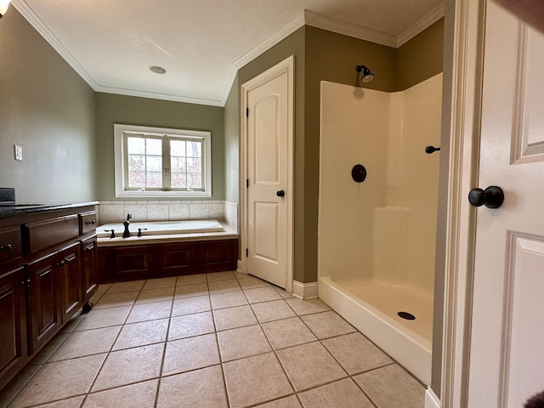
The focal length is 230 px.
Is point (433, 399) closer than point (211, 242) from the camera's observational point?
Yes

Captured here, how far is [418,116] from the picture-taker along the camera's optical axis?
1901mm

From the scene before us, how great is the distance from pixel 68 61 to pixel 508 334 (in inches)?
152

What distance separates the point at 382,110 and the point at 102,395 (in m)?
2.66

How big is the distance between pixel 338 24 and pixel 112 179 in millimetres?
3405

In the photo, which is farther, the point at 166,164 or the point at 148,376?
the point at 166,164

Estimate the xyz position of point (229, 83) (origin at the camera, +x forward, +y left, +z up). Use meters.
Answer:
(3.04, 0.57, 1.61)

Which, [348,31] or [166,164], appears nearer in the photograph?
[348,31]

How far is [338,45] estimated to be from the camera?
1934mm

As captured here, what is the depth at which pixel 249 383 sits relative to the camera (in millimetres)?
1091

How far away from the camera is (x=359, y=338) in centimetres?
143

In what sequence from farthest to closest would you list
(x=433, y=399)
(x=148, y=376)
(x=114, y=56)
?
(x=114, y=56), (x=148, y=376), (x=433, y=399)

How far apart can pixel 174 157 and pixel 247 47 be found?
2044 mm

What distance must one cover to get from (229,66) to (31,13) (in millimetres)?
1658

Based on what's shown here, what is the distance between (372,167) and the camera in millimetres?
2043

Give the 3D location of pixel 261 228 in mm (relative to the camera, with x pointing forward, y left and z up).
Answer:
(2332, 109, -249)

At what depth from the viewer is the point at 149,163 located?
11.5 feet

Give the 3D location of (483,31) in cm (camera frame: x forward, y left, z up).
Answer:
(69, -64, 52)

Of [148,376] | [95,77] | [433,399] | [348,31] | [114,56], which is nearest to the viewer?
[433,399]

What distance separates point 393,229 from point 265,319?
53.8 inches

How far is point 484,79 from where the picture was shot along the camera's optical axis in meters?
0.69

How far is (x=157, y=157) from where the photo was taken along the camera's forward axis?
3.53 meters

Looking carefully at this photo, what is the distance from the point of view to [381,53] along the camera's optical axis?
2.07 metres
